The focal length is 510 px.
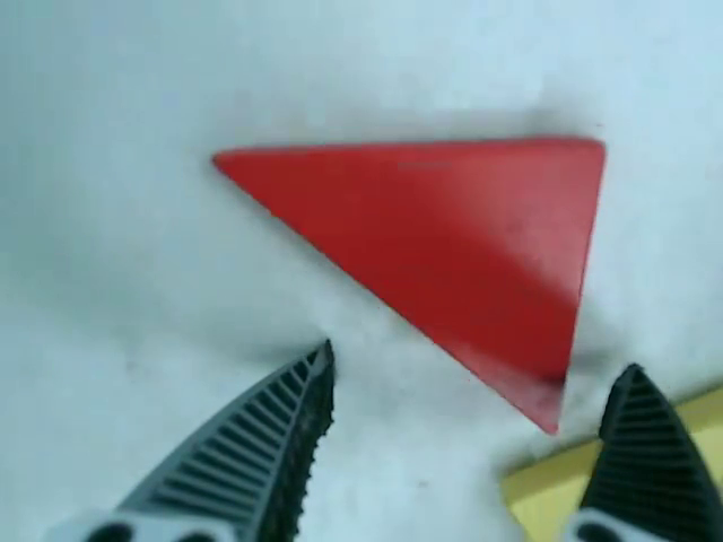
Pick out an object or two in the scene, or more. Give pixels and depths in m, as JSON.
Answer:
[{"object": "red triangle", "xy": [475, 226], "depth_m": 0.097}]

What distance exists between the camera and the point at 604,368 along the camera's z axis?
0.385ft

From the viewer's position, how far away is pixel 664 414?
0.095 meters

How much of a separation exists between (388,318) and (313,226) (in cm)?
2.8

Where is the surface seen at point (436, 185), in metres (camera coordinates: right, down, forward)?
(0.014, -0.016, 0.094)

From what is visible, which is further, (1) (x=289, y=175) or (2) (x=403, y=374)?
(2) (x=403, y=374)

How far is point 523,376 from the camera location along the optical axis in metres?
0.112

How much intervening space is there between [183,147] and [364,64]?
3.6cm

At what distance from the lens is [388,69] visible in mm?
88

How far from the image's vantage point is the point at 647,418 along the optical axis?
95 millimetres

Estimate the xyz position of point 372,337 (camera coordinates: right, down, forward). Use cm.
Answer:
(0.2, 1.4, 11.3)

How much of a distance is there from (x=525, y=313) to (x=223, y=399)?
7.2 centimetres

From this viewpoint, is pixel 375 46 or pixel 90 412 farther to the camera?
pixel 90 412

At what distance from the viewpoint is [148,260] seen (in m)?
0.105

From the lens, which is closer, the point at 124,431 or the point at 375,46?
the point at 375,46

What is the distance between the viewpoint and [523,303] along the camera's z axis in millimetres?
105

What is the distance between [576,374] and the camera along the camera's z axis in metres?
0.118
